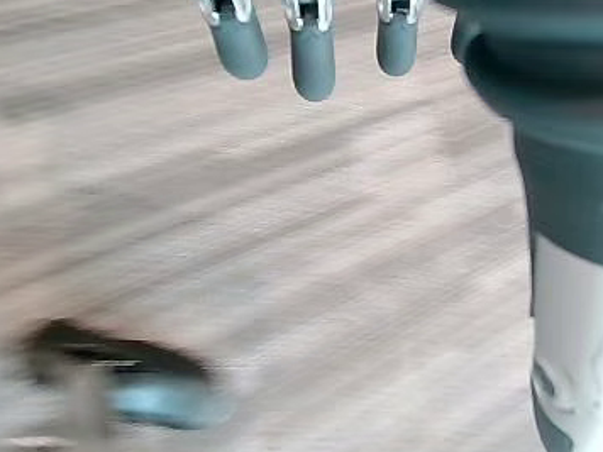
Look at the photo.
* **distance from pixel (500,381) to pixel (390,354) (metres):** 0.172
* **distance from pixel (95,119) to pixel (331,258) (metres):** 0.289
* **distance from pixel (547,163) to pixel (282,434) (metres):** 0.575
* **pixel (282,434) distance to camera (metres):** 0.622
* **pixel (390,354) distance from lens (metres):** 0.649
